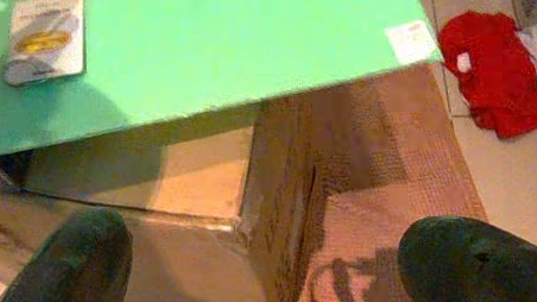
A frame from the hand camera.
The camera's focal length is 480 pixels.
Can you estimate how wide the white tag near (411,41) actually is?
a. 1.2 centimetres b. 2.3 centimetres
b

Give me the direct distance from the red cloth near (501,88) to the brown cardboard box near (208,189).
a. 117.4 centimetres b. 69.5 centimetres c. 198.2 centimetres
b

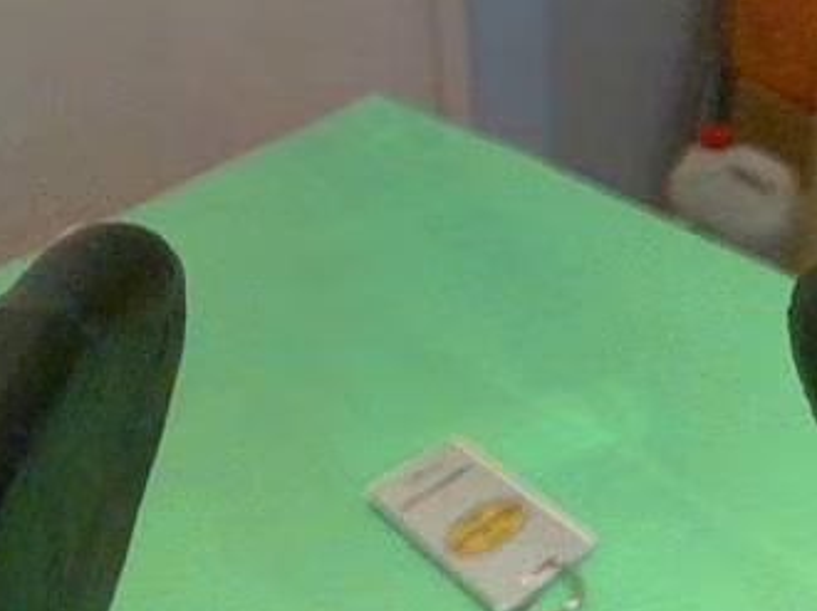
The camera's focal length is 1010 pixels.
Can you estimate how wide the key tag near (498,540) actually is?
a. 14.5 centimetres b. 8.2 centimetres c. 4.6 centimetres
c

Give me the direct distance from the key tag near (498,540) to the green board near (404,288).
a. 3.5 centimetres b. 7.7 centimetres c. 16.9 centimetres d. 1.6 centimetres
c

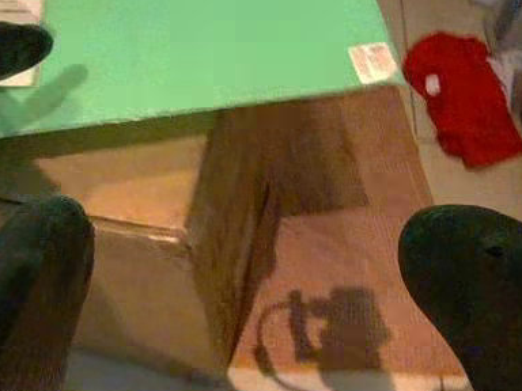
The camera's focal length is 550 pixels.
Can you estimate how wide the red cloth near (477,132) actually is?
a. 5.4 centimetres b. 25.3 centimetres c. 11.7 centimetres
c

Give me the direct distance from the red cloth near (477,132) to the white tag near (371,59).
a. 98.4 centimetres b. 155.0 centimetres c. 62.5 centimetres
c

